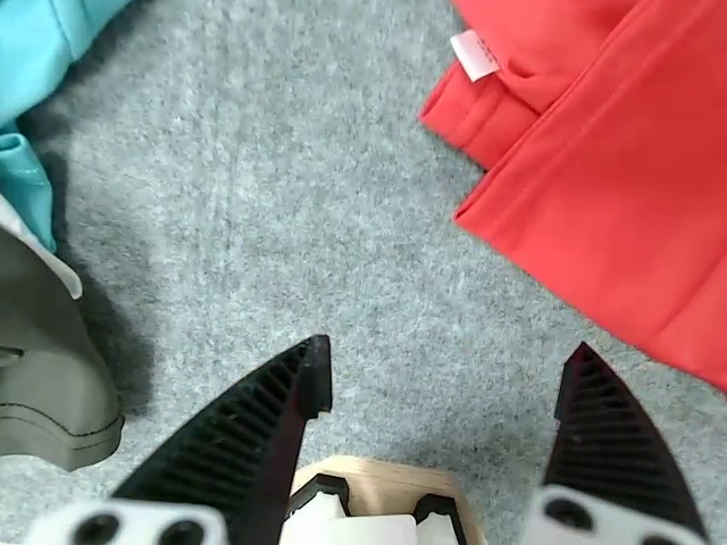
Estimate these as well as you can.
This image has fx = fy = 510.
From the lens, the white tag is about 0.17 m away.
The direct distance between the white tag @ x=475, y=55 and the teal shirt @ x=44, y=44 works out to 0.13 m.
